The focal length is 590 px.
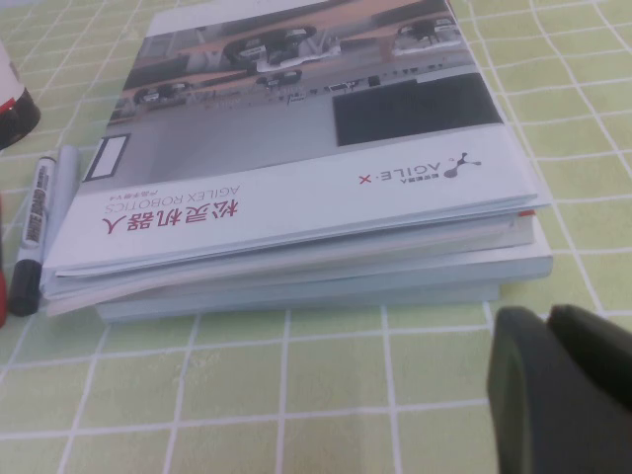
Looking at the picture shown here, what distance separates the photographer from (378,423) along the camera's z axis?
0.248 meters

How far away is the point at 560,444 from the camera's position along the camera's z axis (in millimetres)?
68

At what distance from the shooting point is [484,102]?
29.3 cm

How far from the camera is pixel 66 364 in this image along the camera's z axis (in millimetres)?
301

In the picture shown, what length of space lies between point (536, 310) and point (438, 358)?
0.171ft

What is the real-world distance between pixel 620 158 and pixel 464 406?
189mm

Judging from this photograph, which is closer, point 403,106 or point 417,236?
point 417,236

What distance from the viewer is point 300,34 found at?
1.289 feet

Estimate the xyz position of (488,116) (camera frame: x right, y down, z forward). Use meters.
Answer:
(0.085, -0.061, 0.284)

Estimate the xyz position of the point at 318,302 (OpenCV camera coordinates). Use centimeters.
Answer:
(0.5, 2.9, 29.2)

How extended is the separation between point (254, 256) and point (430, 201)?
0.256 ft

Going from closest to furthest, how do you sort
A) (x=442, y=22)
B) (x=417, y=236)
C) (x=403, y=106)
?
(x=417, y=236), (x=403, y=106), (x=442, y=22)

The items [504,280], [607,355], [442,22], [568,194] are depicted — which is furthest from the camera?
[442,22]

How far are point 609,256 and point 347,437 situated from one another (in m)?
0.157

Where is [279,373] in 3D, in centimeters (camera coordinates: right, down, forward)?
(-1.3, 6.0, 27.4)

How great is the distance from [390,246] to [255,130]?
0.108 m

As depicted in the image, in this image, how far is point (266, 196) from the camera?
27.4 centimetres

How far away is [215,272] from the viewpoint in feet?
0.846

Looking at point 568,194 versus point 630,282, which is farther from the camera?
point 568,194

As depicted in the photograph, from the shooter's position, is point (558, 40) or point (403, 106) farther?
point (558, 40)

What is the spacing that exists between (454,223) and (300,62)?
16.5cm

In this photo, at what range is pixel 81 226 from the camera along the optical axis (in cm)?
28.1

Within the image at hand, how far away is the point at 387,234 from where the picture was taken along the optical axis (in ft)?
0.836
